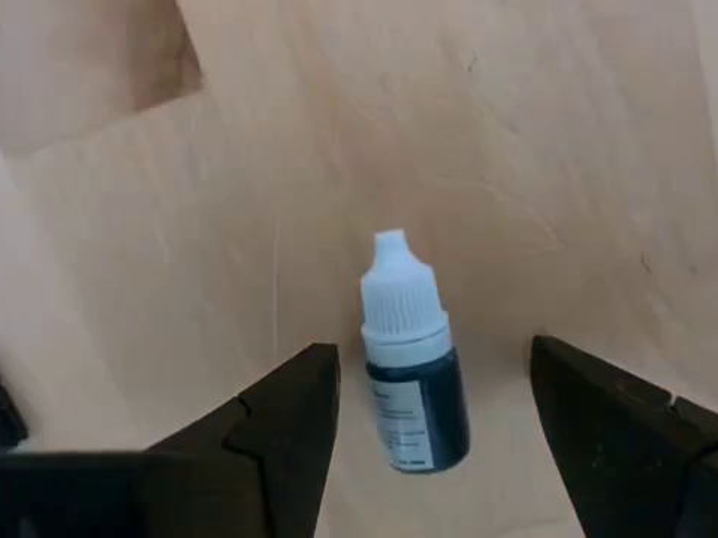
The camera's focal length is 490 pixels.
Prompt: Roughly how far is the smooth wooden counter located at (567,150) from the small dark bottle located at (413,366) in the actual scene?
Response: About 53 millimeters.

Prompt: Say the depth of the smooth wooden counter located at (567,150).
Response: About 93 millimeters.

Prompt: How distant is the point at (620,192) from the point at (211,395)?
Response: About 100 millimeters.

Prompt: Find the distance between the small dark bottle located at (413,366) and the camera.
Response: About 96 millimeters.

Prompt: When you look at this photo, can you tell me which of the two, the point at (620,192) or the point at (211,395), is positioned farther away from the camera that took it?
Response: The point at (211,395).

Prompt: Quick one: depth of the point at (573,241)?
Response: About 98 millimeters.

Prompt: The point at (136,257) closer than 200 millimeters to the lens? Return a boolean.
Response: True

